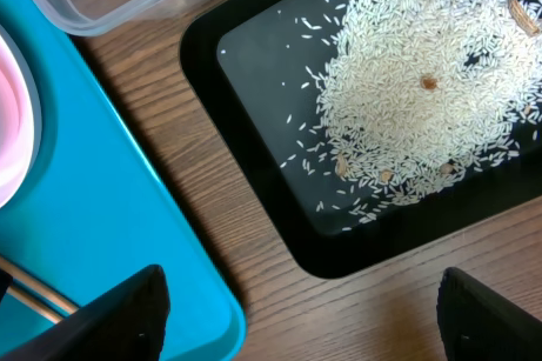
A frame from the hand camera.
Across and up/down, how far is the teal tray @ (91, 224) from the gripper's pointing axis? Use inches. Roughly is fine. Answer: Left by 7 in, down by 4 in.
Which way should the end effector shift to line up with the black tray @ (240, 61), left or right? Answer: Left.
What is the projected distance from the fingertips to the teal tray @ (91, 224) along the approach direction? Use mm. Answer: 178 mm.
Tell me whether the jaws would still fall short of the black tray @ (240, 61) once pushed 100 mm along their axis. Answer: Yes.
